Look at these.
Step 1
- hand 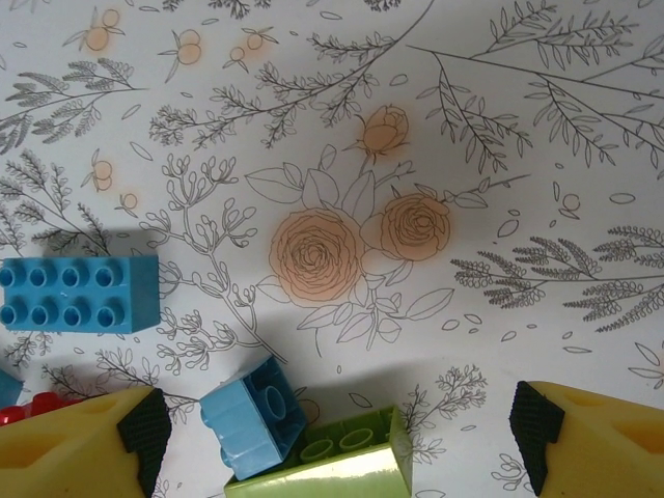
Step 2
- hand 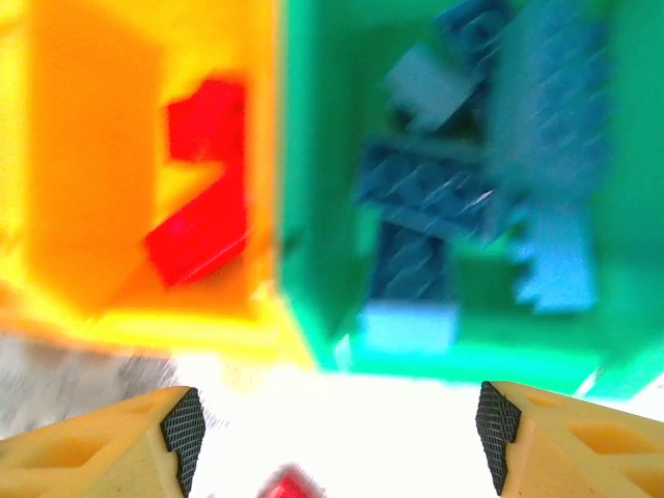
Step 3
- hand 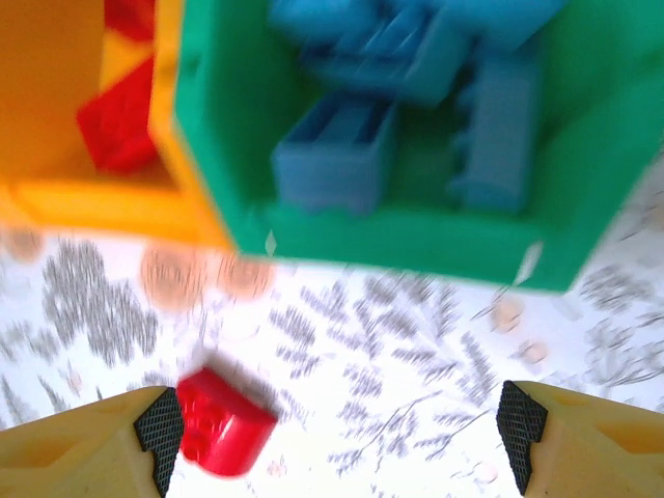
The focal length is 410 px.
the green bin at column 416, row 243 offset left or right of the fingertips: 2.6 centimeters right
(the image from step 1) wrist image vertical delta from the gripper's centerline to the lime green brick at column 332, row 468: 5.0 centimeters down
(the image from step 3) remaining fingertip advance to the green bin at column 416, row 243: 5.4 centimeters
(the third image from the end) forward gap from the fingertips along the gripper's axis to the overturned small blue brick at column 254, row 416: 3.1 centimeters
